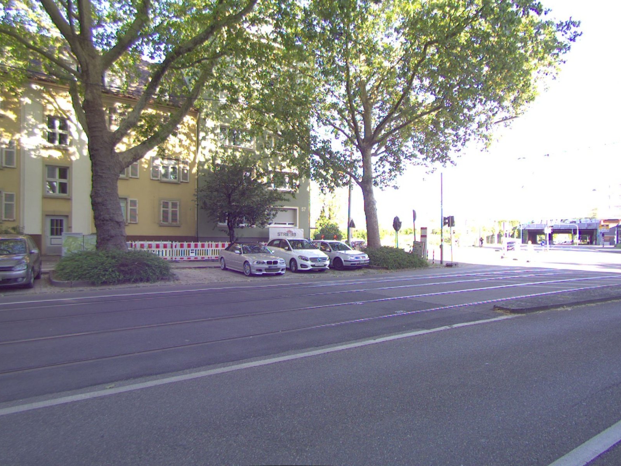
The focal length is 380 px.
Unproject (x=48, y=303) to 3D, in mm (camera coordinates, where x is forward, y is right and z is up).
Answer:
(7804, -5538, -1432)

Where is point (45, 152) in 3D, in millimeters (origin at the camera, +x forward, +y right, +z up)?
(22102, -15870, 4631)

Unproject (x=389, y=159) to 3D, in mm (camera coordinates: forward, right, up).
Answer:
(26104, 5327, 4797)

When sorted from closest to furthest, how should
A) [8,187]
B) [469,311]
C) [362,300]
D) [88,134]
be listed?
1. [469,311]
2. [362,300]
3. [88,134]
4. [8,187]

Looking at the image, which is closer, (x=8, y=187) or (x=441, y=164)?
(x=8, y=187)

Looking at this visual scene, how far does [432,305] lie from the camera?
8347mm

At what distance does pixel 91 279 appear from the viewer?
12027mm

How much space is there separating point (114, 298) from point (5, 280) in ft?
14.9

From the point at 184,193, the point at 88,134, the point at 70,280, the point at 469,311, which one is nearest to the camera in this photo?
the point at 469,311

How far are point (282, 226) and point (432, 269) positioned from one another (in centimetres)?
1471

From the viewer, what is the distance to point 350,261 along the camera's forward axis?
63.1ft

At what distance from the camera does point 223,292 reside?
32.2 ft

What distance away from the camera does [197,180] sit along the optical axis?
2733 cm

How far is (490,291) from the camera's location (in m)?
10.4

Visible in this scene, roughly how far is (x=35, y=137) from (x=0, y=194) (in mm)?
3672

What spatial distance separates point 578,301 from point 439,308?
3.63m

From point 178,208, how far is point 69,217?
6850 millimetres

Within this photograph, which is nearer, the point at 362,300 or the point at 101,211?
the point at 362,300

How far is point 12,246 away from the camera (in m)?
12.0

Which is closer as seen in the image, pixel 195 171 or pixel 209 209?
pixel 209 209

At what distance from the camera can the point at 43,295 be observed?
9077mm

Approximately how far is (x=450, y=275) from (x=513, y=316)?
7.78 metres

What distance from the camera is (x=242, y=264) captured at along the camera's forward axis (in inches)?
630
